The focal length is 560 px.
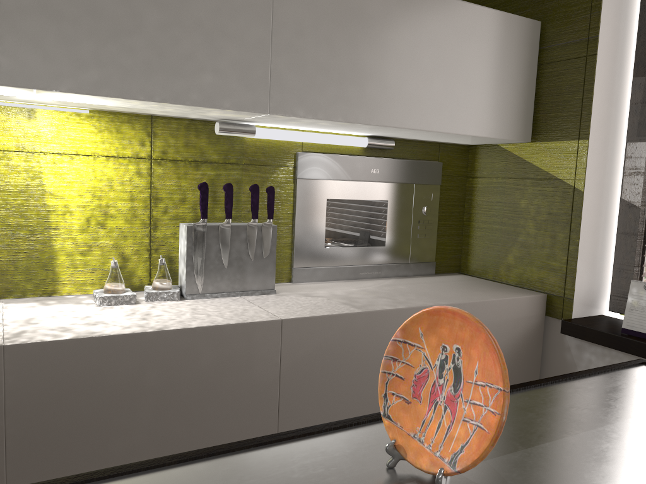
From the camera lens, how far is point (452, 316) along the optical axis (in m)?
0.63

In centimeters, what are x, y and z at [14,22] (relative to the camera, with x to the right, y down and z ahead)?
(-67, -48, 122)

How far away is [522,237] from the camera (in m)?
2.13

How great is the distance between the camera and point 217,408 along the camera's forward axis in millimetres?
1428

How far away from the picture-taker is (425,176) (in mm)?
2244

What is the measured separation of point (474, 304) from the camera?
1838mm

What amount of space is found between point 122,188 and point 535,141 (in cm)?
146

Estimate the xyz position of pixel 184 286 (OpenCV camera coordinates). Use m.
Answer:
(-0.42, 0.13, 1.68)

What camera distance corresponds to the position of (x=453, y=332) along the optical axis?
0.62 m

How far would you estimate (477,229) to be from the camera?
7.64 feet

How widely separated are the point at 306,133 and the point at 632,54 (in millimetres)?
1167

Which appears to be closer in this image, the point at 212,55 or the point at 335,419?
the point at 212,55

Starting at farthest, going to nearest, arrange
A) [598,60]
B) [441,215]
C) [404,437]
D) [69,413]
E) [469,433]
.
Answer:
1. [441,215]
2. [598,60]
3. [69,413]
4. [404,437]
5. [469,433]

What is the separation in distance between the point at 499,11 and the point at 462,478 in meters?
1.72

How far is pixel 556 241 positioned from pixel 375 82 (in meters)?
0.88

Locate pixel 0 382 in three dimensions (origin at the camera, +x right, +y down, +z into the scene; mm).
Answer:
(-677, 295, 1174)

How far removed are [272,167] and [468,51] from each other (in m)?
0.76

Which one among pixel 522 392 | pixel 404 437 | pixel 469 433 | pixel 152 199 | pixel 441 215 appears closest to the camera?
pixel 469 433

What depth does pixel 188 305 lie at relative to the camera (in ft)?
5.22

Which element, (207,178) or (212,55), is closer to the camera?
(212,55)

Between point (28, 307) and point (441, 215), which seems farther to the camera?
point (441, 215)

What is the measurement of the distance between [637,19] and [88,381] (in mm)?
2062

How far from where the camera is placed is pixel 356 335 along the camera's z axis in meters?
1.62
